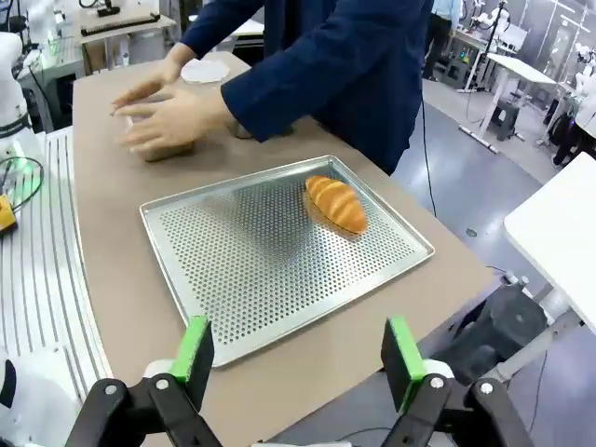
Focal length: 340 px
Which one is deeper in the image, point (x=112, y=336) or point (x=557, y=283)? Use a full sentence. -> Between point (x=557, y=283) and point (x=112, y=336), the greater distance from the camera belongs to point (x=557, y=283).
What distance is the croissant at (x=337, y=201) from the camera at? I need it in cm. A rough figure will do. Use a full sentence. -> The camera sees the croissant at (x=337, y=201) at a depth of 55 centimeters.
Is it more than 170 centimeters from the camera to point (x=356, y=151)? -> No.
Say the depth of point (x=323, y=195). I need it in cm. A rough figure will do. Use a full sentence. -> Point (x=323, y=195) appears at a camera distance of 56 centimeters.
